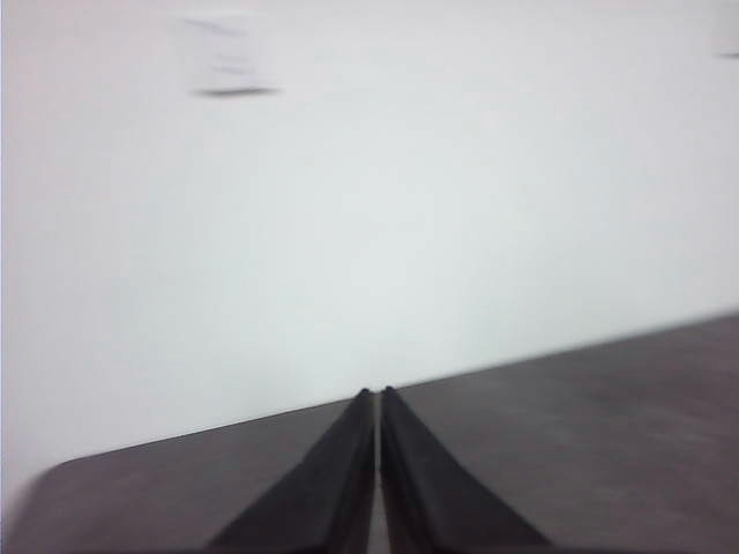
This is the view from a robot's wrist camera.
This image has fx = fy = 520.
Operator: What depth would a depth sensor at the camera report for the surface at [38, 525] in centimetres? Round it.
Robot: 61
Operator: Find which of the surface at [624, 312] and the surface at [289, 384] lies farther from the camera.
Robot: surface at [624, 312]
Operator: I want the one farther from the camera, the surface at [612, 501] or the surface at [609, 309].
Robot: surface at [609, 309]
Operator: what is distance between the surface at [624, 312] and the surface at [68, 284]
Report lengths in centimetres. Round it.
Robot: 88
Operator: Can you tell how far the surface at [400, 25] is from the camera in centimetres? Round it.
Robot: 70
